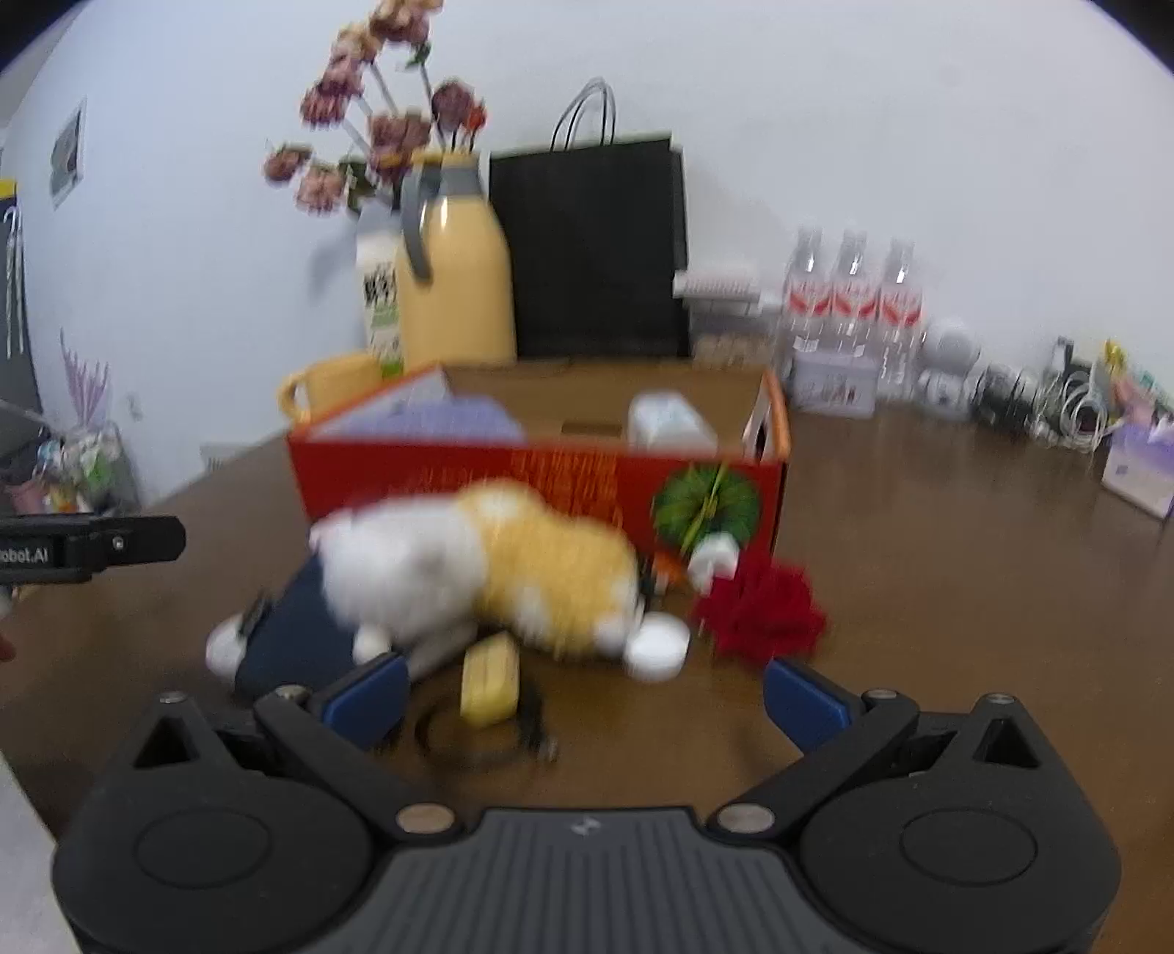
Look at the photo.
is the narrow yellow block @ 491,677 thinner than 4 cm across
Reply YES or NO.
YES
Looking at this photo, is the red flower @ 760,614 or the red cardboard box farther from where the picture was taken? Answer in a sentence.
Ranking the red flower @ 760,614 and the red cardboard box by depth, the farther comes out as the red cardboard box.
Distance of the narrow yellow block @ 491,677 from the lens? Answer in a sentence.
The narrow yellow block @ 491,677 appears at a camera distance of 21.1 cm.
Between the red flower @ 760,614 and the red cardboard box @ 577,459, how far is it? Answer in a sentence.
The direct distance between the red cardboard box @ 577,459 and the red flower @ 760,614 works out to 12.6 cm.
